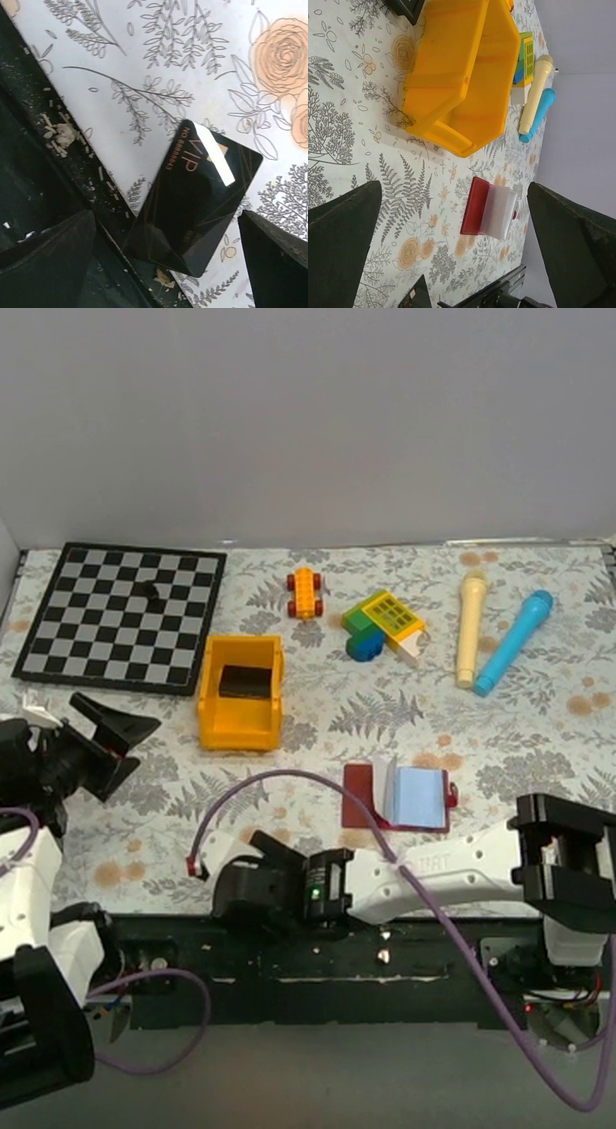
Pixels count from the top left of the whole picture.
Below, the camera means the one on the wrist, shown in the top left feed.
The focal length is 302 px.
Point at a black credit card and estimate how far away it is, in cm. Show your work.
Location: (192, 194)
Endpoints: (162, 266), (223, 136)
Size in pixels = √((223 - 162)² + (266 - 136)²) = 144 px
Physical size ≈ 8.5 cm
Depth = focal length · physical size / size in pixels = 302 · 8.5 / 144 = 17.8 cm
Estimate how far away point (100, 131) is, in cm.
15.4
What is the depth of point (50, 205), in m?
0.165
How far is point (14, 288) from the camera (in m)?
0.073
